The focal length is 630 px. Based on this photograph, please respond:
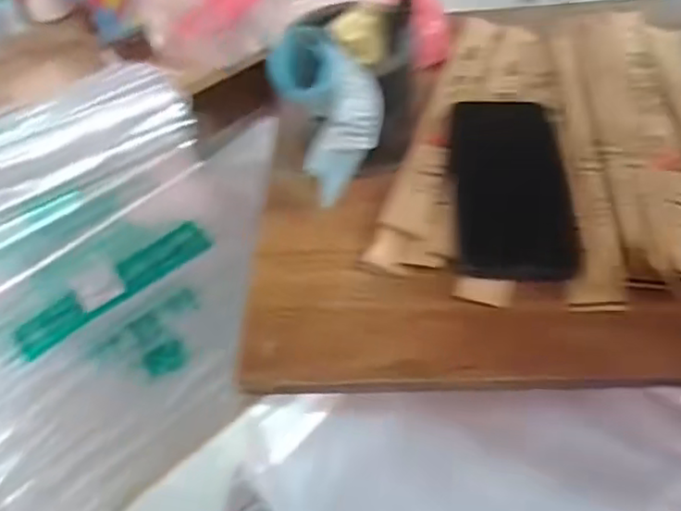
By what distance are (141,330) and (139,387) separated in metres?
0.079

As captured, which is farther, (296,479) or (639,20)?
(639,20)

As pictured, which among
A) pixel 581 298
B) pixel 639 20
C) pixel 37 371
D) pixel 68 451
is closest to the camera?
pixel 581 298

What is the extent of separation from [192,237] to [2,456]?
34.3cm

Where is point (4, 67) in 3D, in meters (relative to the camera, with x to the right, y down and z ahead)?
(-0.537, -0.300, 1.013)

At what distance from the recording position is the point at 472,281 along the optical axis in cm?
40.8

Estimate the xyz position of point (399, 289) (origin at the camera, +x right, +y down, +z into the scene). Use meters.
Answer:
(0.038, 0.022, 0.415)

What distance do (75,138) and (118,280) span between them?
207 mm

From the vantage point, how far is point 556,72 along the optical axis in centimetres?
51.8

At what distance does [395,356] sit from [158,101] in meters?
0.637

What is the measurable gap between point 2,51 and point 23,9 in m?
0.089

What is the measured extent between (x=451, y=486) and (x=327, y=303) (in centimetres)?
13.7

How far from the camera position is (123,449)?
66.9cm

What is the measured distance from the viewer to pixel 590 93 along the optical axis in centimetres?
48.5

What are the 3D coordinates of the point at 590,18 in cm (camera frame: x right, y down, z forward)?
(22.9, -21.7, 58.0)

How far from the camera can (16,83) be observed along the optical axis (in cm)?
102.5

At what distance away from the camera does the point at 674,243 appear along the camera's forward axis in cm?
38.5

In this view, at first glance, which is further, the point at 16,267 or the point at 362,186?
the point at 16,267

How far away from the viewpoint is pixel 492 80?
536 millimetres

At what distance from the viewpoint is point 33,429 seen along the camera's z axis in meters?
0.700

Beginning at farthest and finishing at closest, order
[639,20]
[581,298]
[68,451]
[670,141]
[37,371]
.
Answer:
[37,371] > [68,451] > [639,20] > [670,141] > [581,298]

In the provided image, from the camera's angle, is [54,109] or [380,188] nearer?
[380,188]

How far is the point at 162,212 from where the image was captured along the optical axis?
90.5 cm
